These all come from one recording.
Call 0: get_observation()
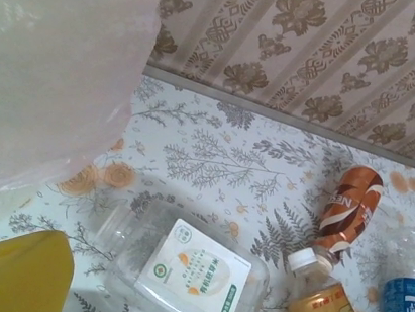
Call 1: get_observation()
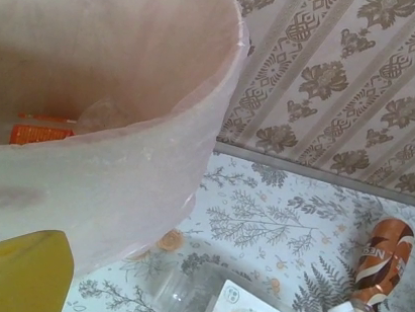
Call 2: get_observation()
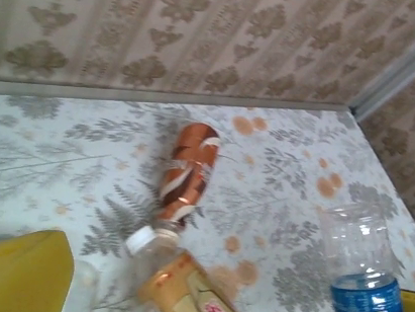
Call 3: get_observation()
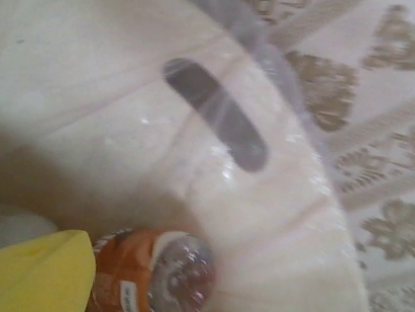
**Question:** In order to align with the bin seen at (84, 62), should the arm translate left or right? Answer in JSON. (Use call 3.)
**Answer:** {"result": "left"}

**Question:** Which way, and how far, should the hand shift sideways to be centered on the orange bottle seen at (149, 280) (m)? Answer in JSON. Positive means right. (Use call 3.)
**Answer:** {"right_m": -0.06}

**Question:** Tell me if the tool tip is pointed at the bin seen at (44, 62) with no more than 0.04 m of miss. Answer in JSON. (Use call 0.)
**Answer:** {"result": false}

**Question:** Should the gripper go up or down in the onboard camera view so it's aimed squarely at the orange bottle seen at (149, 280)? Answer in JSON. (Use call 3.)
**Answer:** {"result": "down"}

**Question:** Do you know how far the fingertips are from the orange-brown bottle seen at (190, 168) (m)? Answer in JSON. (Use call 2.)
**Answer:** {"result_m": 0.39}

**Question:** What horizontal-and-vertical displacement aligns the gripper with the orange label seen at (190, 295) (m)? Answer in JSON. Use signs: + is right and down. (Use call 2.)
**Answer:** {"right_m": -0.07, "down_m": 0.25}

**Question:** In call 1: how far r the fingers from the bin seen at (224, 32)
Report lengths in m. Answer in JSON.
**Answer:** {"result_m": 0.20}

